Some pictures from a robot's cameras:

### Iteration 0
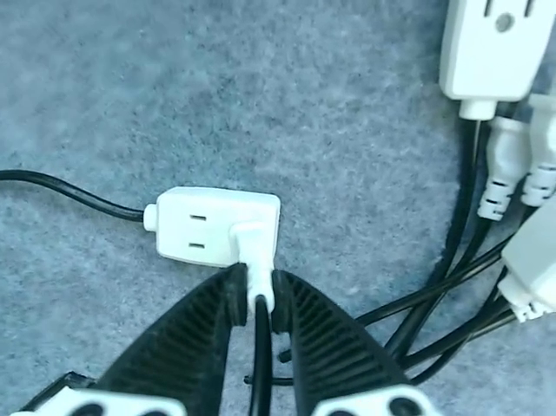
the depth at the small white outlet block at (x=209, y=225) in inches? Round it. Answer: 6
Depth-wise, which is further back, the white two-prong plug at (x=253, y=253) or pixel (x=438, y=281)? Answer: pixel (x=438, y=281)
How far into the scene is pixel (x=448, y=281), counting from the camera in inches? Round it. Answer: 6
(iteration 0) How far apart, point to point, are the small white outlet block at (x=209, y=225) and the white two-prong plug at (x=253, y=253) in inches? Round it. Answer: 1
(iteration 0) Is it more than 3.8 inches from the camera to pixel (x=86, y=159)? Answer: yes

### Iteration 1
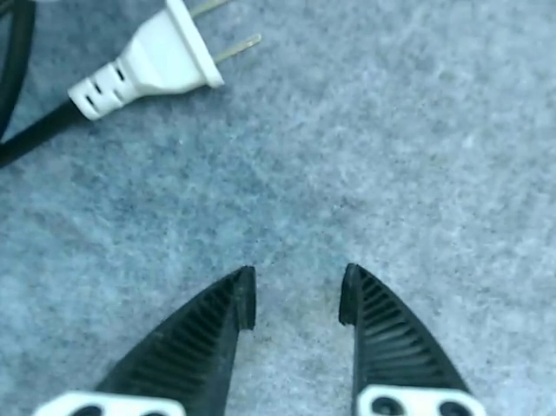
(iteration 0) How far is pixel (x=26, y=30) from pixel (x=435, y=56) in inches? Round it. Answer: 6

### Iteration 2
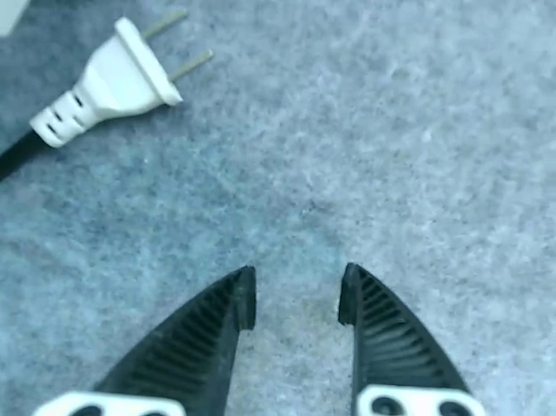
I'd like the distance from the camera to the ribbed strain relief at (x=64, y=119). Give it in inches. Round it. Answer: 4

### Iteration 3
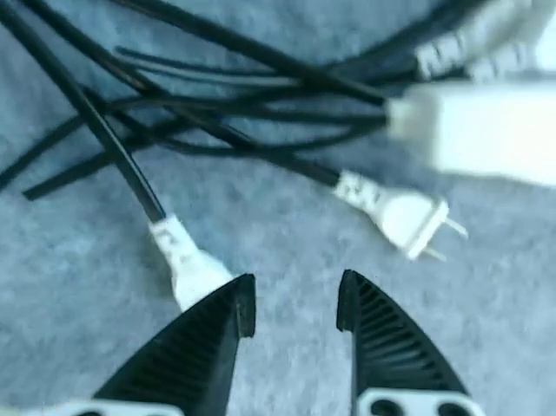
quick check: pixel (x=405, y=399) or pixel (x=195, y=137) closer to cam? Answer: pixel (x=405, y=399)
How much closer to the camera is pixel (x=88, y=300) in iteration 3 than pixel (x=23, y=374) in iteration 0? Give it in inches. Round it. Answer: 3
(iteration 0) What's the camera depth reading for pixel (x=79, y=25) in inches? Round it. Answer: 6
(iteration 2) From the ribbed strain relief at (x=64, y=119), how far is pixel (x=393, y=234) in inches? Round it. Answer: 4
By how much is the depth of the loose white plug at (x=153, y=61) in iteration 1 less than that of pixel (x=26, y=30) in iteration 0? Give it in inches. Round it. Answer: 2
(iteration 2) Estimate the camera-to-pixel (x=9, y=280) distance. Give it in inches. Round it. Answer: 5
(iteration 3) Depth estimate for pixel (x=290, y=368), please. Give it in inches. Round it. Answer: 6
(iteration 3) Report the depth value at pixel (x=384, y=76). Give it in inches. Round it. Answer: 5
